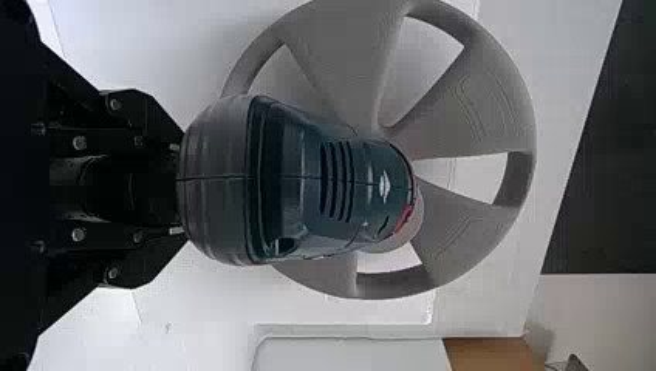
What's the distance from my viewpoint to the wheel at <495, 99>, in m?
About 0.257 meters.

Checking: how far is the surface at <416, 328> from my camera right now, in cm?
Roughly 122.2 centimeters.

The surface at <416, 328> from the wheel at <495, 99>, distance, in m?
approx 1.147 meters

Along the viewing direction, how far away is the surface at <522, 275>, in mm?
1141 millimeters or so.

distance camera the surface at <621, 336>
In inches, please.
53.0 inches, roughly.

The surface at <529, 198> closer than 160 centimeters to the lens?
yes

